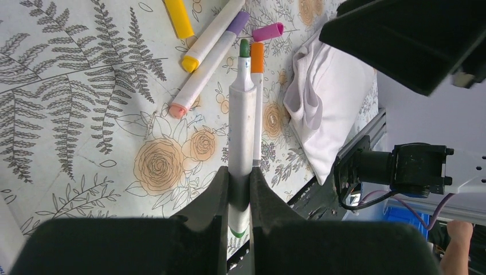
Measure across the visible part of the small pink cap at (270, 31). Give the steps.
Real span: about 3.1 cm
Edges: (252, 36), (283, 28)
Span in the image = sqrt((283 - 252)^2 + (36 - 28)^2) = 32 px
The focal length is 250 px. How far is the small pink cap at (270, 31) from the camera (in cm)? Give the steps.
Depth = focal length * real span / span in the image = 250 * 3.1 / 32 = 24.2 cm
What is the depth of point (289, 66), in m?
0.307
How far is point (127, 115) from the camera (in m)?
0.158
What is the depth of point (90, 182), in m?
0.143
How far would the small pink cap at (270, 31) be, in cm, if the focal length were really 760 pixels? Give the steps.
Depth = focal length * real span / span in the image = 760 * 3.1 / 32 = 73.6 cm
